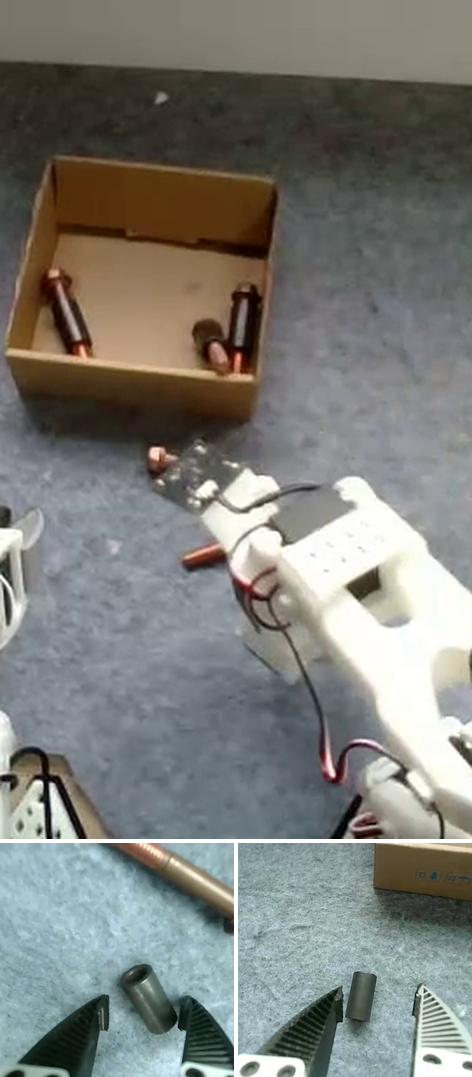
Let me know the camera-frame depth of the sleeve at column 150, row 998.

The camera's distance to the sleeve at column 150, row 998 comes out to 4.2 inches.

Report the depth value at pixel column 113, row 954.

Along the camera's viewing axis, pixel column 113, row 954 is 4.3 inches out.

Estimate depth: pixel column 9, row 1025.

The depth of pixel column 9, row 1025 is 5.5 inches.

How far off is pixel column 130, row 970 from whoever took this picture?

Measured from the camera, pixel column 130, row 970 is 4.4 inches away.

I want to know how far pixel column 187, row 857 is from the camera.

The depth of pixel column 187, row 857 is 3.4 inches.

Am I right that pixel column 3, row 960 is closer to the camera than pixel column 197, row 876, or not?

No

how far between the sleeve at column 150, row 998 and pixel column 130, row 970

The distance from the sleeve at column 150, row 998 to pixel column 130, row 970 is 0.7 inches.

